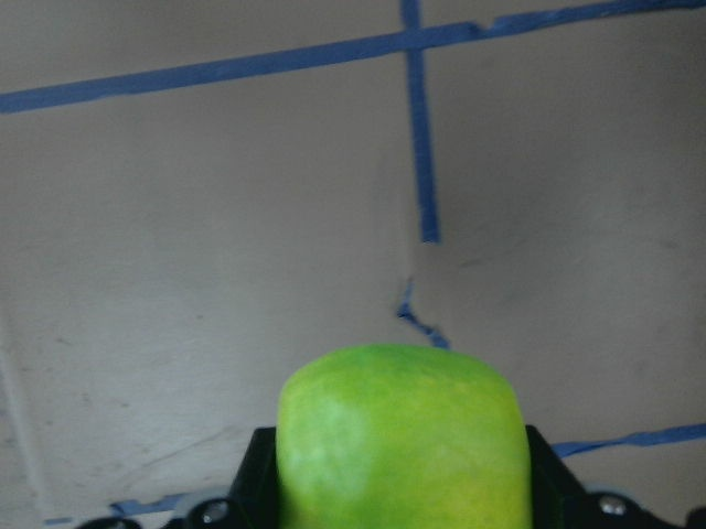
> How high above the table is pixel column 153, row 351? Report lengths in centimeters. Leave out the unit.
0.0
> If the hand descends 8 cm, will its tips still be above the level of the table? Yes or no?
yes
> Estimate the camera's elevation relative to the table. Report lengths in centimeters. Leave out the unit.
27.5
